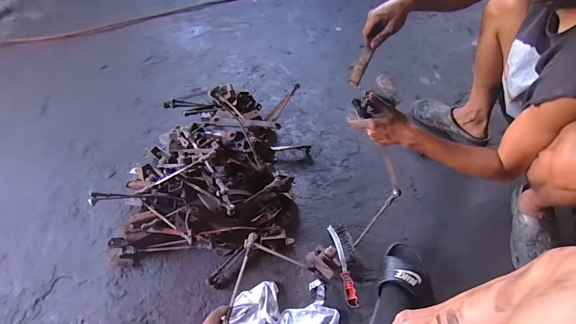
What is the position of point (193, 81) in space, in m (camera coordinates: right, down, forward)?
(-0.431, -0.367, 1.382)

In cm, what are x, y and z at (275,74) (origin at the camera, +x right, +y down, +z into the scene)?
(-5.7, -39.9, 137.9)

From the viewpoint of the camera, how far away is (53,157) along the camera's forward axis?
1128mm

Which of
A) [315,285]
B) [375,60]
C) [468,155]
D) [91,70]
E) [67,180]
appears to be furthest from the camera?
[91,70]

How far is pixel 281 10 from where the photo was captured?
1.707 m

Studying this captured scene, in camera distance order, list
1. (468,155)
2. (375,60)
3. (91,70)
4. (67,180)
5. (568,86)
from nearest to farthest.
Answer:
(568,86) < (468,155) < (67,180) < (375,60) < (91,70)

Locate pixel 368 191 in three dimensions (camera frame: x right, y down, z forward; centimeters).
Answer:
(26.1, 9.5, 97.7)

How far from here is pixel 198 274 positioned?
0.839 metres

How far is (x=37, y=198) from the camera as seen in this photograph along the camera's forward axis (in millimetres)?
995

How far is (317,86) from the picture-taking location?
4.226ft

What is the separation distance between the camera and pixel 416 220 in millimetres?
979

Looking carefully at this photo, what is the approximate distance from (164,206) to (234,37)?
3.443 ft

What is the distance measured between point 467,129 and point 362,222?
0.525 m

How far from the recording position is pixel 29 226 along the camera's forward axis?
94.8cm

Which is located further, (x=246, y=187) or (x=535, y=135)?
(x=246, y=187)

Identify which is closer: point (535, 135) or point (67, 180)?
point (535, 135)

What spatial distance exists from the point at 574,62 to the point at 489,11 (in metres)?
0.357

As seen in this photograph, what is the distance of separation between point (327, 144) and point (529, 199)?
0.596 m

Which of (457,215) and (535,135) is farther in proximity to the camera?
(457,215)

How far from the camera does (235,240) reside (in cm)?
86.8

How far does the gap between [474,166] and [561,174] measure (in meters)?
0.152

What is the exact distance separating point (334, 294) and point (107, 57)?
159.6 centimetres

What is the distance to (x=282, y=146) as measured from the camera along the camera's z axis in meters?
1.065
